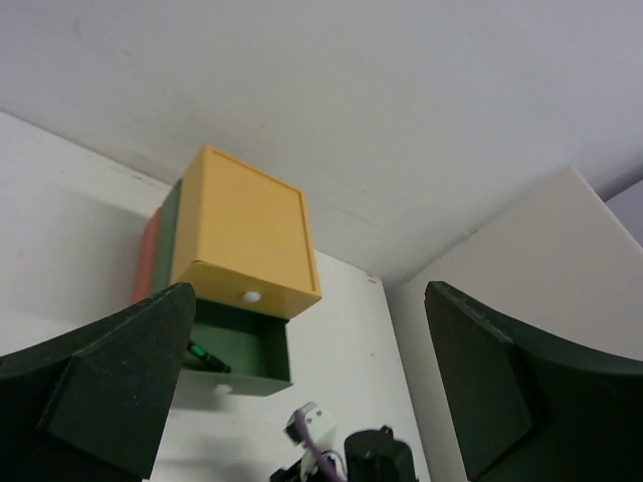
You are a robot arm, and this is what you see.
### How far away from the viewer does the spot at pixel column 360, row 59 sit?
Roughly 0.645 m.

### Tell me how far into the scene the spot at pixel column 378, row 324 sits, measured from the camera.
About 0.998 m.

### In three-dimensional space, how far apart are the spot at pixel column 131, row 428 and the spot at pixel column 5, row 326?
approx 0.494 m

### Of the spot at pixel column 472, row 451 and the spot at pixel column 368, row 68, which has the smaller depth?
The spot at pixel column 472, row 451 is closer to the camera.

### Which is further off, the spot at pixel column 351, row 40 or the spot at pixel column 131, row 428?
The spot at pixel column 351, row 40.

